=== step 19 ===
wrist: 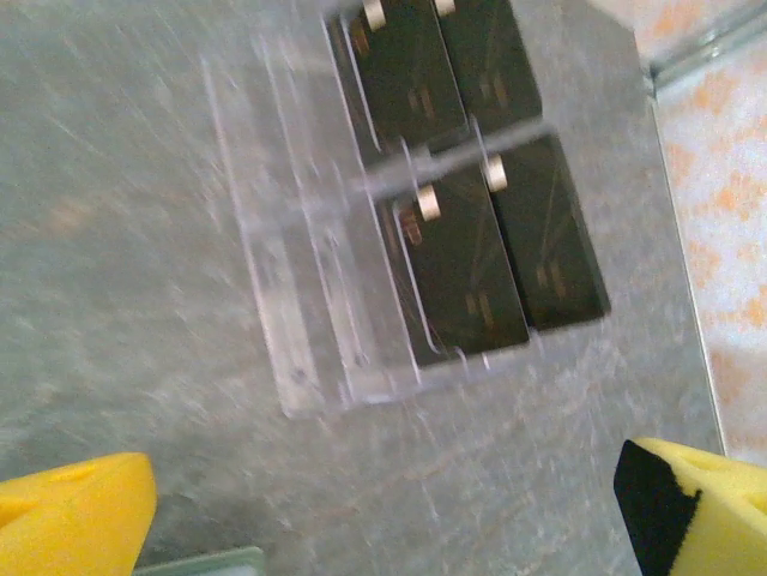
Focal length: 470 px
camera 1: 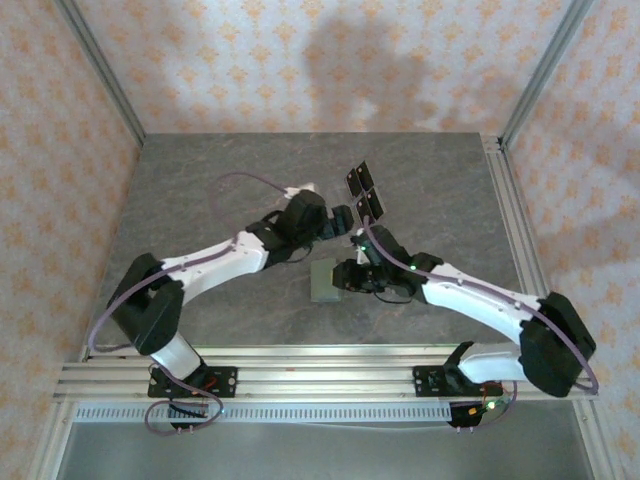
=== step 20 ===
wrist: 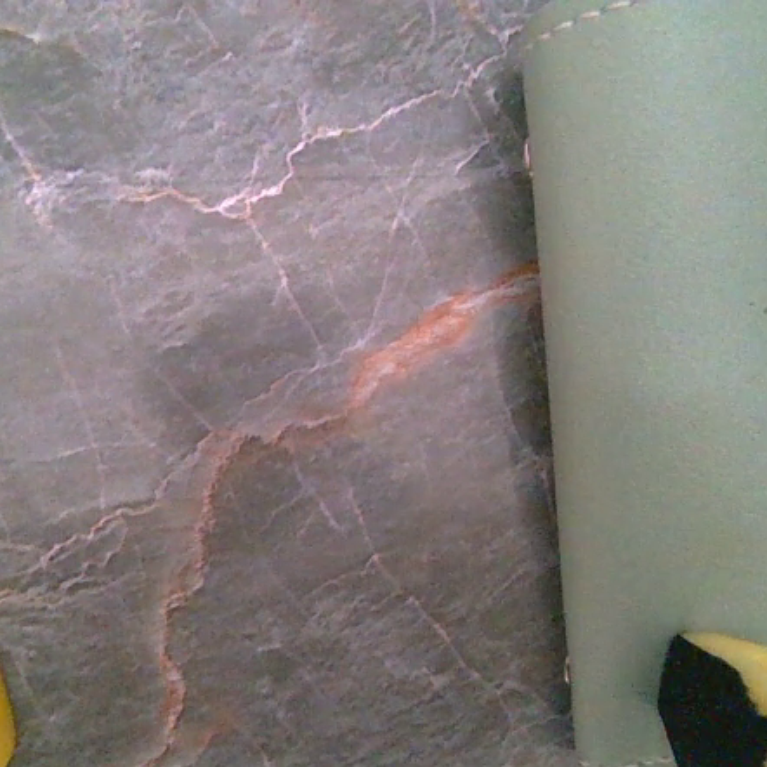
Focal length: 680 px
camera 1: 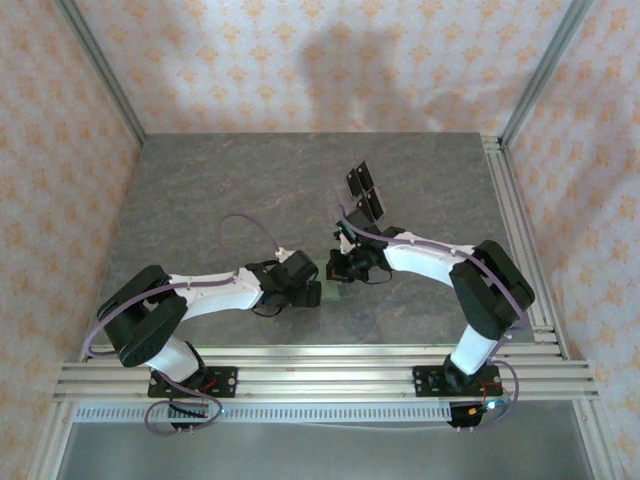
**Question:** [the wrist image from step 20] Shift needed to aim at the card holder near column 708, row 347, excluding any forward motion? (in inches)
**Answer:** Right: 1.8 inches, up: 1.7 inches.

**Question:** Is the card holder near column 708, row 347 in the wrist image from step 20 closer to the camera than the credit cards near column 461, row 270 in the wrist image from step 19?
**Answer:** Yep.

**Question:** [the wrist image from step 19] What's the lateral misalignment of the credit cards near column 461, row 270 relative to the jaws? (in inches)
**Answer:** Right: 1.4 inches.

